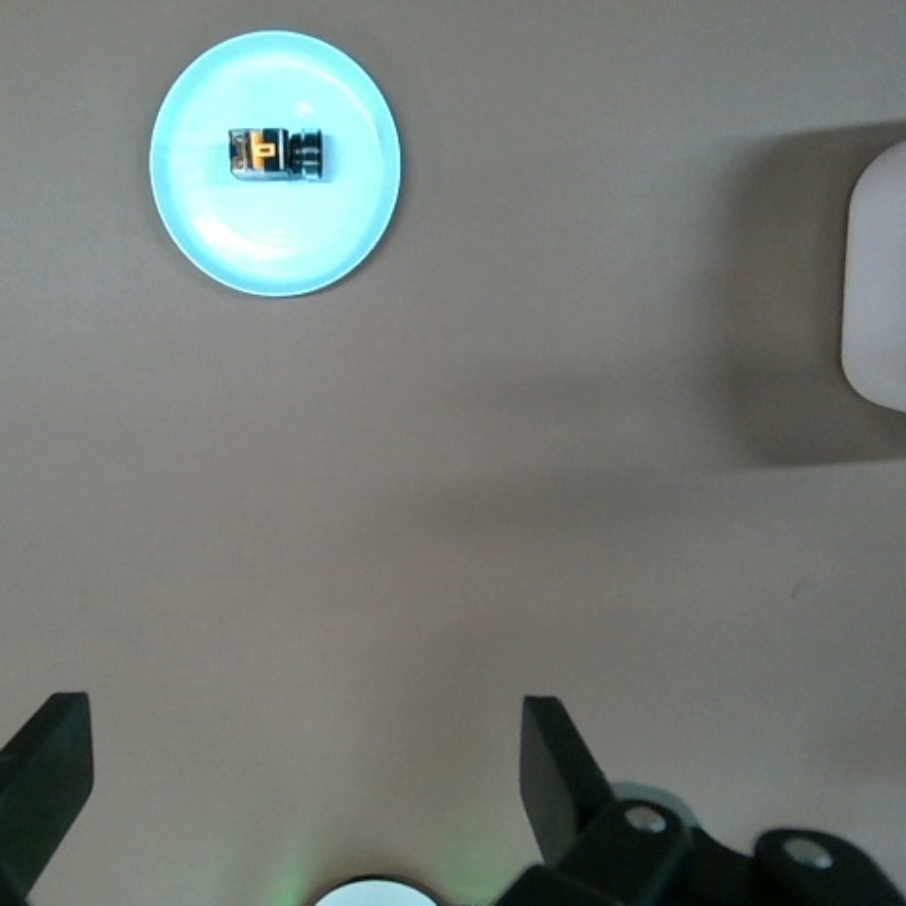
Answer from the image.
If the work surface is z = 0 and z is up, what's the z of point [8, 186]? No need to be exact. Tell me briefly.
It's 0 millimetres up.
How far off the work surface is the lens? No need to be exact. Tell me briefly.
The camera is at 587 millimetres.
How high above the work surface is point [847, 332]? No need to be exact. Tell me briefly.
Its height is 20 millimetres.
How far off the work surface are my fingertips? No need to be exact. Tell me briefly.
The tips are 439 millimetres up.
